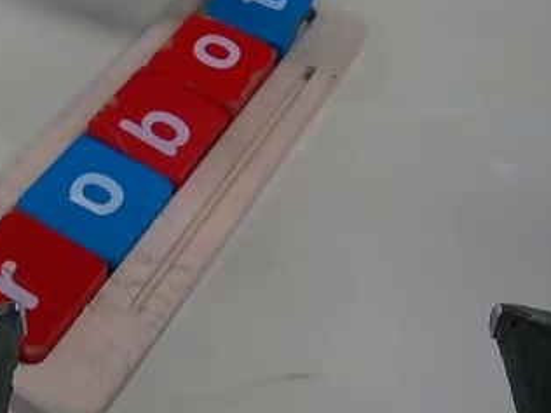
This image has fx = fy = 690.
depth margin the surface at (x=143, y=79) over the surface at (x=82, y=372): 2.0 inches
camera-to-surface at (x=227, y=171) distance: 7.8 inches
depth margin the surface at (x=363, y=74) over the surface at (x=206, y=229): 1.9 inches
